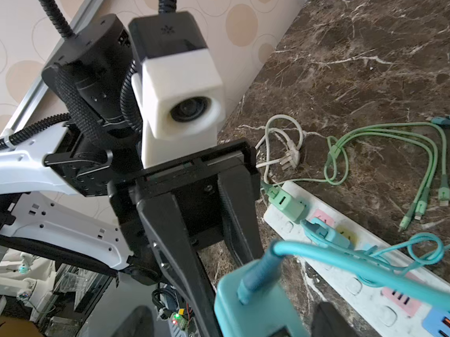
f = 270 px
In the approach direction, what's the distance between the fingertips and the white power strip at [387, 321]?
A: 8.0 cm B: 11.6 cm
B
how far forward must the claw go to be level with the mint green plug at [287, 204]
A: 42.2 cm B: 14.8 cm C: 25.0 cm
C
Tell me which way, left or right, the TCP should go for the white power strip at [387, 321].
A: right B: left
A
How far does the mint green plug at [287, 204] sit to either side of the jaws?
A: right: 7.5 cm B: left: 7.5 cm
A
